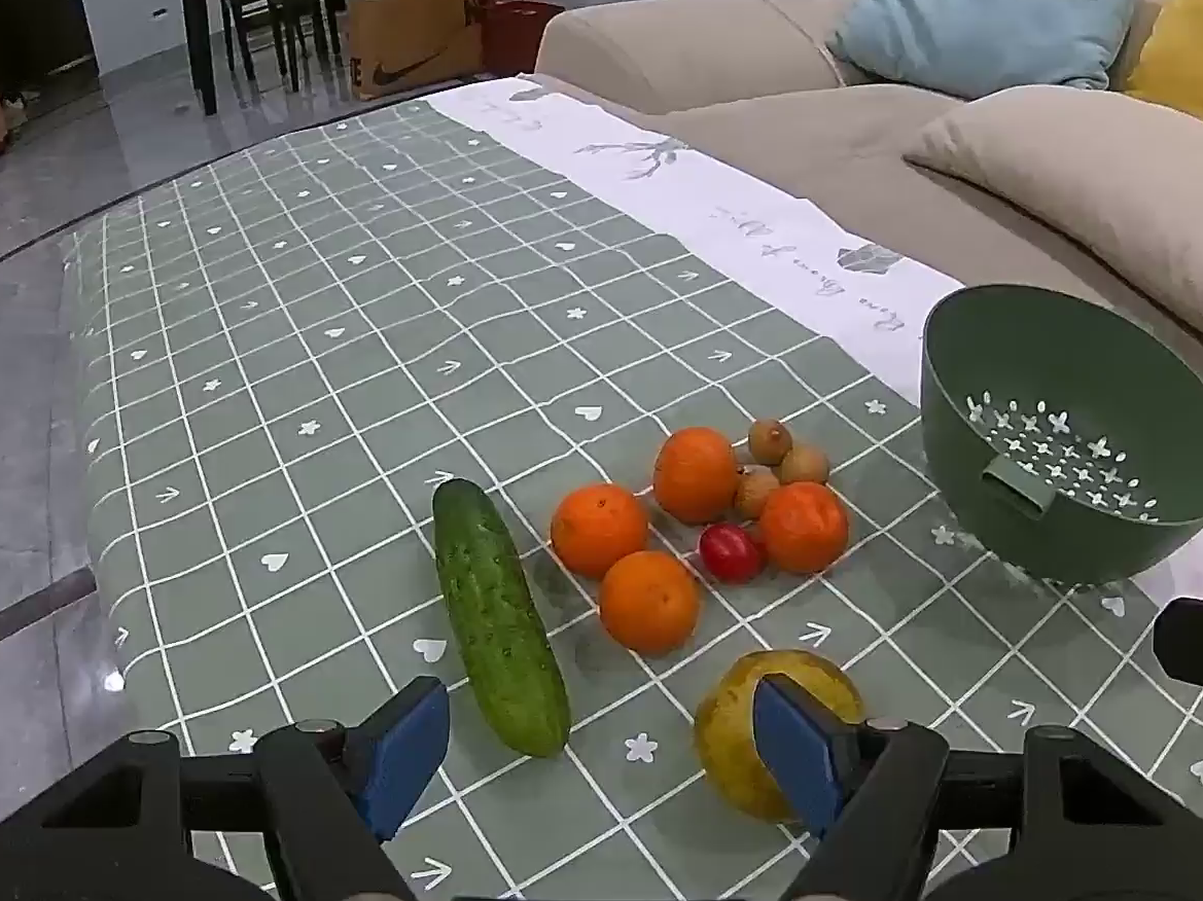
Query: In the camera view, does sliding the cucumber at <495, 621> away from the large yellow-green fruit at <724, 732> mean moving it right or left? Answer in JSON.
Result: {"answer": "left"}
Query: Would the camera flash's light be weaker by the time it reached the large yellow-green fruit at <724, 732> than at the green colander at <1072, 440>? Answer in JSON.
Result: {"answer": "no"}
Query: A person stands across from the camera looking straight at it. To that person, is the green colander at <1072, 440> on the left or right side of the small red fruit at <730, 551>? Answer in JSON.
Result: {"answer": "left"}
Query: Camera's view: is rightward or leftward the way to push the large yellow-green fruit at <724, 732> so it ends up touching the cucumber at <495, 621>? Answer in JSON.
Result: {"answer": "leftward"}
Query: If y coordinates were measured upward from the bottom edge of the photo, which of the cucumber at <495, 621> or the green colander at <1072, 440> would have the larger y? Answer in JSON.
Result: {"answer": "the green colander"}
